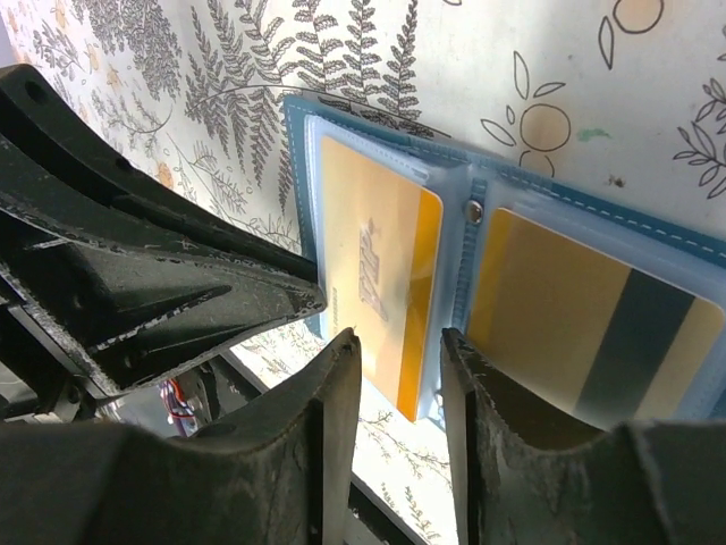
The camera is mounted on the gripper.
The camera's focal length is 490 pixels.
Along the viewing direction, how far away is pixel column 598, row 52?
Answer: ~9.6 centimeters
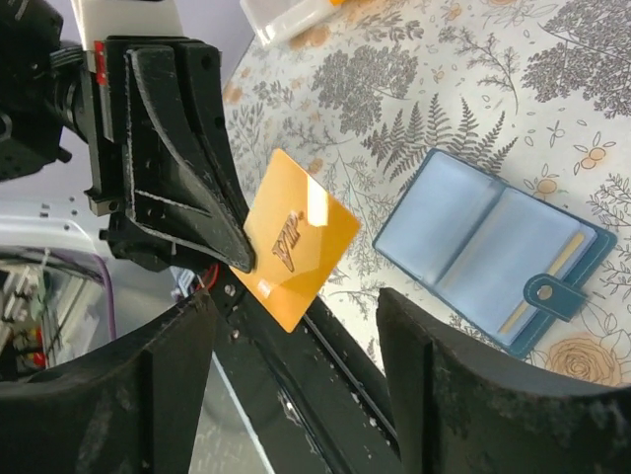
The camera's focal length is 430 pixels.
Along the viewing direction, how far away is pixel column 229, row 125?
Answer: ~65.0 centimeters
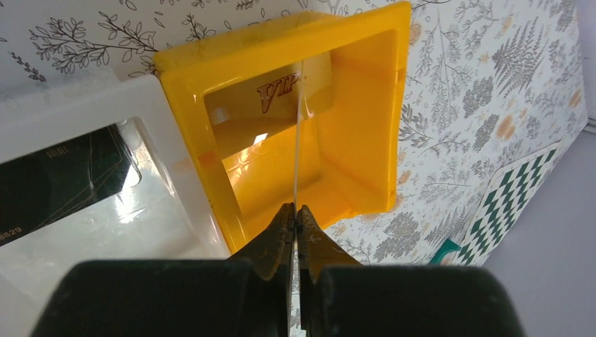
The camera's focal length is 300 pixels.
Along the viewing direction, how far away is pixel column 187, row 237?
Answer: ~22.5 centimeters
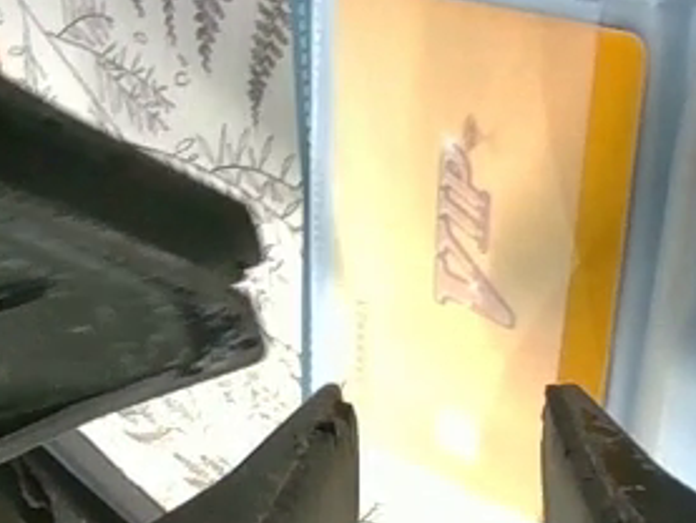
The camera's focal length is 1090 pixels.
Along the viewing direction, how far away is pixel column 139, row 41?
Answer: ~25.2 centimeters
